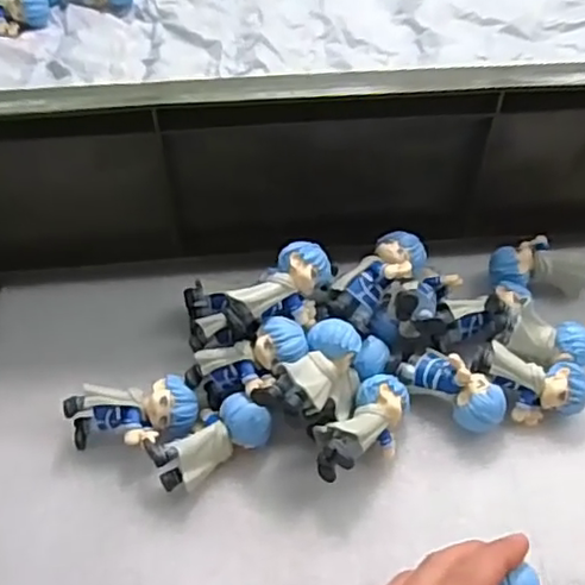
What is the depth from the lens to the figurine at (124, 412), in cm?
36.5
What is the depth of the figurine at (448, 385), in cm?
37.4
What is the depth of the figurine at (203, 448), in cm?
35.8
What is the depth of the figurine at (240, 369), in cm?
36.5
